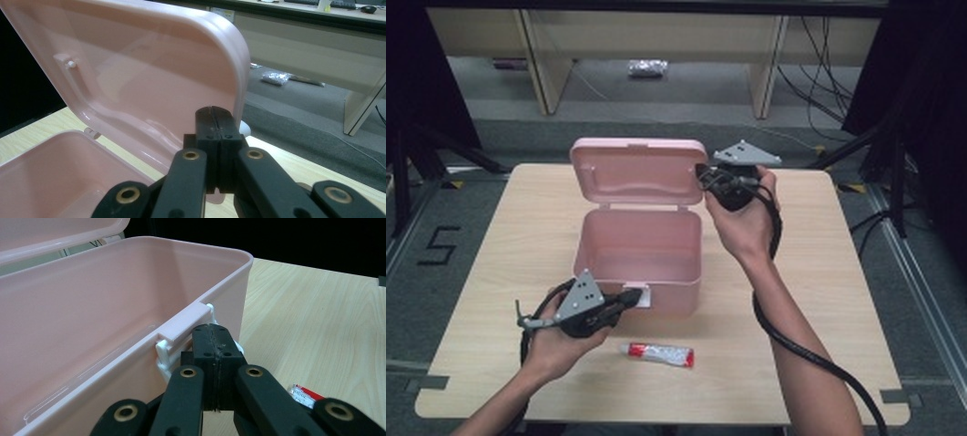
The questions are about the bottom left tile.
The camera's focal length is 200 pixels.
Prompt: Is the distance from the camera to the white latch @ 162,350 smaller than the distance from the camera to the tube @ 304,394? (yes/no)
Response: yes

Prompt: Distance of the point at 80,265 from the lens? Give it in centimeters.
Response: 20.0 cm

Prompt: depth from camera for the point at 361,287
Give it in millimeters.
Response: 381 mm

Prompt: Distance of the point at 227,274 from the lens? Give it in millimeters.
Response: 193 mm

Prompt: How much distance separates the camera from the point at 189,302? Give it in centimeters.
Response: 25.0 cm

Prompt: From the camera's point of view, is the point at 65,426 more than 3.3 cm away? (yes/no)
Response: yes

